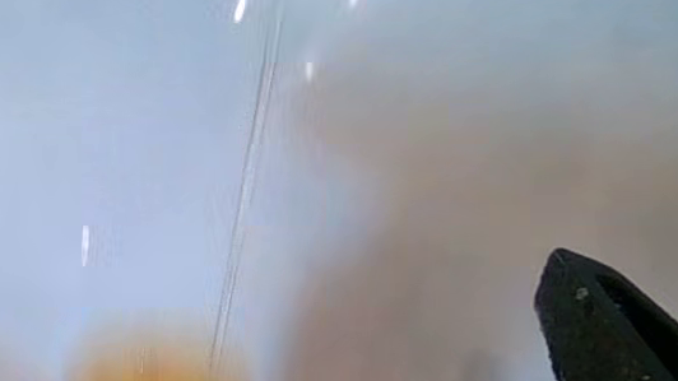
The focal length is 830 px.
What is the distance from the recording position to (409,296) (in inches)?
9.96

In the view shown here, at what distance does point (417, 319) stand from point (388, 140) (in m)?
0.06

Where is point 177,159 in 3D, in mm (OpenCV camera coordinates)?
(-50, -10, 253)

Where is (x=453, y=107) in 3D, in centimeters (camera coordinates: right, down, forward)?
(2.6, -2.0, 21.4)

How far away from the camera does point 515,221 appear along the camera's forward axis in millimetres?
226

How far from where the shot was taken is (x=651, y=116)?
20.1 centimetres

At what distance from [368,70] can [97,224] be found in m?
0.12

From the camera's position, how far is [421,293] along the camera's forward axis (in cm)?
25.1

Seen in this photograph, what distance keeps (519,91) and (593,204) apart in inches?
1.35

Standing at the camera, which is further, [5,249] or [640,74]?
[5,249]

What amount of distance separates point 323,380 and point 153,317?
0.07 m

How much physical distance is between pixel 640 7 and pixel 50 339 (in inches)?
9.87

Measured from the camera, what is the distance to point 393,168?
0.23 m

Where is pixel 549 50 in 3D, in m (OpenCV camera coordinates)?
(0.045, -0.030, 0.200)

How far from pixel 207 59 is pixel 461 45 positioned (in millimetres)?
68

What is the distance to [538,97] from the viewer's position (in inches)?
8.12

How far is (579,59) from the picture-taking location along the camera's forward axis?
199mm

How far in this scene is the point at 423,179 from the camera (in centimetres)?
22.9

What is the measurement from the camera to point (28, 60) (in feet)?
0.81

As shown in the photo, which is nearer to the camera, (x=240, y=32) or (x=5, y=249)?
(x=240, y=32)

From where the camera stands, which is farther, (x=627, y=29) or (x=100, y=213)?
(x=100, y=213)
